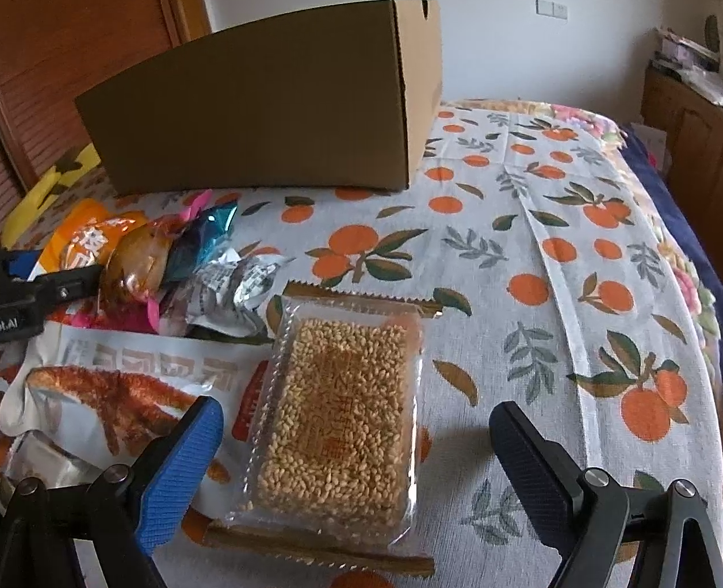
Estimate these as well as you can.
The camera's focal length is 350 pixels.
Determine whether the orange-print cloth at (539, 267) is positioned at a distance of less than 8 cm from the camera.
No.
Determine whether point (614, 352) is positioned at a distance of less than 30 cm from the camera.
Yes.
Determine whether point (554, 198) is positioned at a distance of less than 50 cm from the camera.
Yes.
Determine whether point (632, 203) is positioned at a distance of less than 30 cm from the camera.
Yes.
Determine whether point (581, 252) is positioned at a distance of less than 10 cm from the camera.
No.
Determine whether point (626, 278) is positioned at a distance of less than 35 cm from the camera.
Yes.
